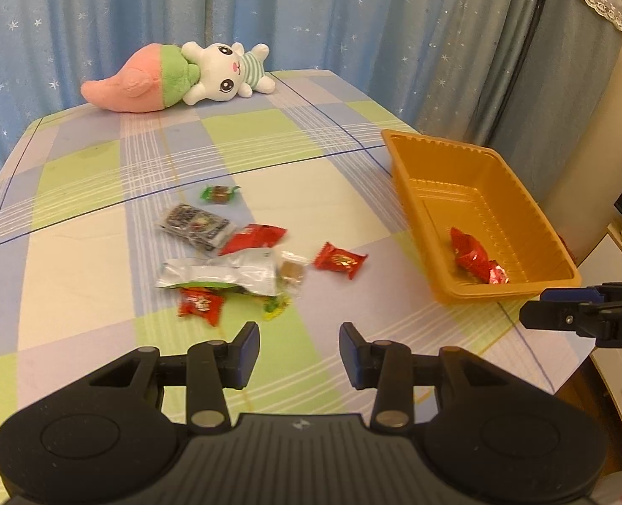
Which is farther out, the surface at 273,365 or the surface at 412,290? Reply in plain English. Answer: Between the surface at 412,290 and the surface at 273,365, the one that lies farther from the camera is the surface at 412,290.
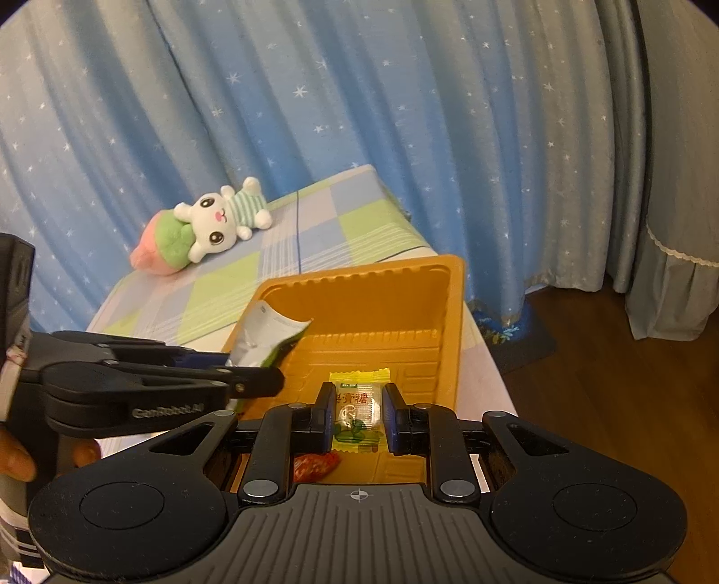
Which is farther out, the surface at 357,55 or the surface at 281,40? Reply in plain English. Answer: Between the surface at 281,40 and the surface at 357,55, the one that lies farther from the camera is the surface at 357,55.
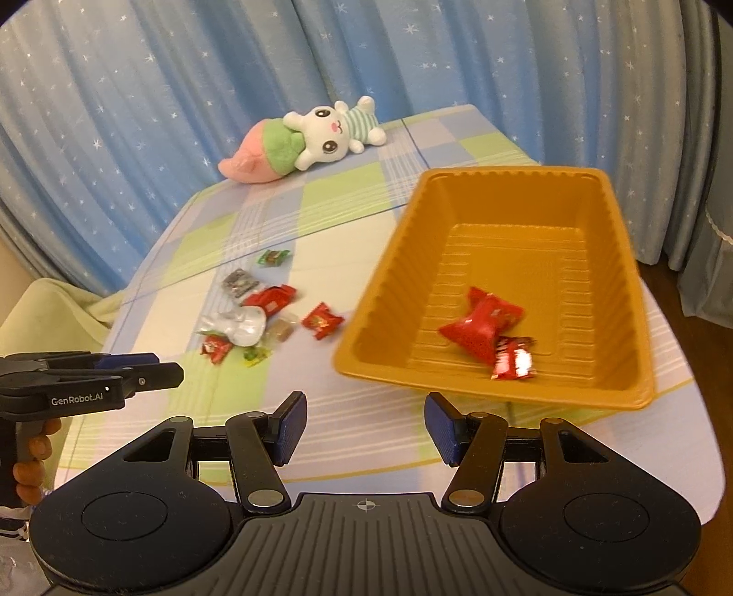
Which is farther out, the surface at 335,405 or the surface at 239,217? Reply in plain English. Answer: Between the surface at 239,217 and the surface at 335,405, the one that lies farther from the camera is the surface at 239,217.
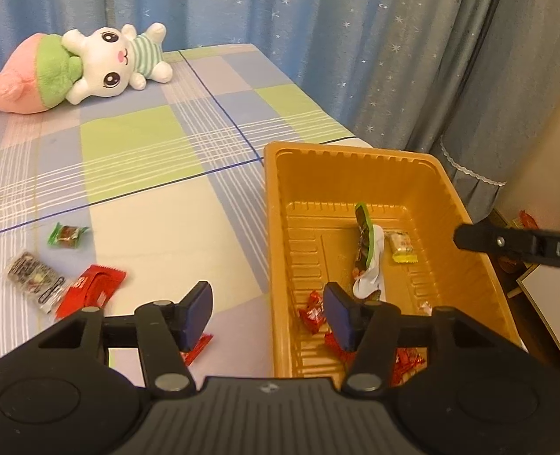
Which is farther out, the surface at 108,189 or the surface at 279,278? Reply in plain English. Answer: Between the surface at 279,278 and the surface at 108,189, the one that lies farther from the camera is the surface at 108,189.
